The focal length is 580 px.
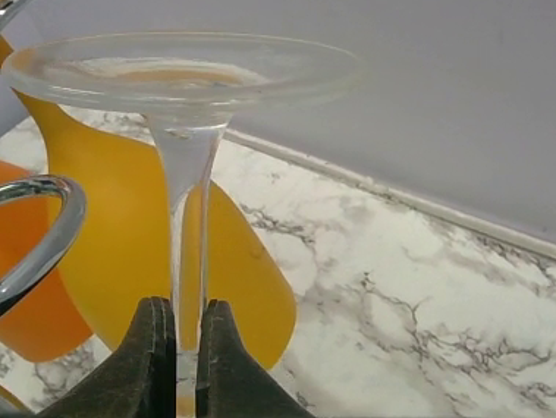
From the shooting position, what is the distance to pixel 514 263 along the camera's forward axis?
0.46 m

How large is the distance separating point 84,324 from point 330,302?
0.25 metres

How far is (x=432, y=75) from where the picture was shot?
17.41 inches

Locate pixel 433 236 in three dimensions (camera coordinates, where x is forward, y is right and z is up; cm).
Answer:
(50.1, 13.0, -2.4)

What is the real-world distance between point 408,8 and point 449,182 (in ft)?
0.53

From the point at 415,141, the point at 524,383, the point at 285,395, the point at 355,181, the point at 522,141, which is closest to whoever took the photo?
the point at 285,395

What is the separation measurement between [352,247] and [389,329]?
3.65 inches

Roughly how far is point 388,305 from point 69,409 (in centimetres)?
40.8

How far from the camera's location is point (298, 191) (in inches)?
23.10

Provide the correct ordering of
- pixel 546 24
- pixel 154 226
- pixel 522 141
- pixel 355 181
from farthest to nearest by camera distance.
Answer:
1. pixel 355 181
2. pixel 522 141
3. pixel 546 24
4. pixel 154 226

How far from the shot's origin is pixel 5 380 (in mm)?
507

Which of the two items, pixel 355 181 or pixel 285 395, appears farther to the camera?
pixel 355 181

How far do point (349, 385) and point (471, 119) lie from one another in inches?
8.49

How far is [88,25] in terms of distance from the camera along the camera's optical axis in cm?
76.5

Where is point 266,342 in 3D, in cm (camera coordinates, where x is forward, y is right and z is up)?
(23.0, -0.5, -5.4)

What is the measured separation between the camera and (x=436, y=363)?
418mm

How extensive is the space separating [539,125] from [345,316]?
0.20 meters

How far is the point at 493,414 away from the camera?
0.38 metres

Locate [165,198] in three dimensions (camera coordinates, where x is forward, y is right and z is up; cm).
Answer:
(20.3, -4.0, 0.4)

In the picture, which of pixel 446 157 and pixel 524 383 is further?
pixel 446 157

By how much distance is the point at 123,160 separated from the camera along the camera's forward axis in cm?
20.4

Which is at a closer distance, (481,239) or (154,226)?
(154,226)

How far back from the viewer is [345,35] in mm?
471
